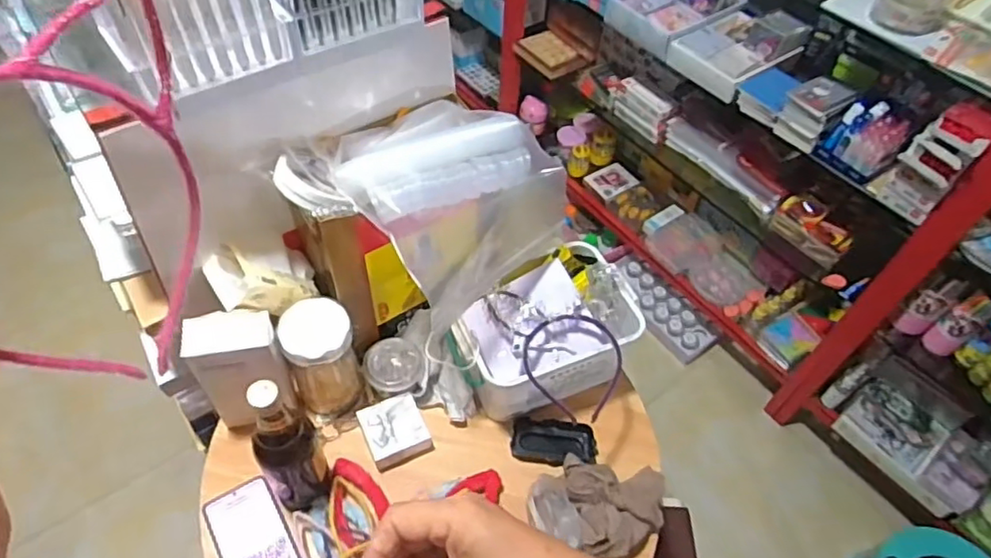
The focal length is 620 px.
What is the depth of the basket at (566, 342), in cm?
85.7
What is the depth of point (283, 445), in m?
0.652
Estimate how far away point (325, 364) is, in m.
0.756
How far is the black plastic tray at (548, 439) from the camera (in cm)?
82.2
